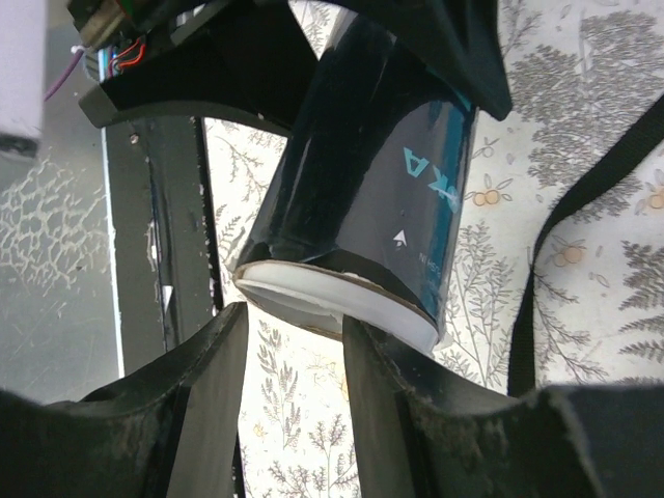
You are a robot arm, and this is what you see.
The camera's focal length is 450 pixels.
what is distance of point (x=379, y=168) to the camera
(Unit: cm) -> 13 centimetres
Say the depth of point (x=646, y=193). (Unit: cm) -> 28 centimetres
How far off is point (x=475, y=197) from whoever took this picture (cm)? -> 32 centimetres
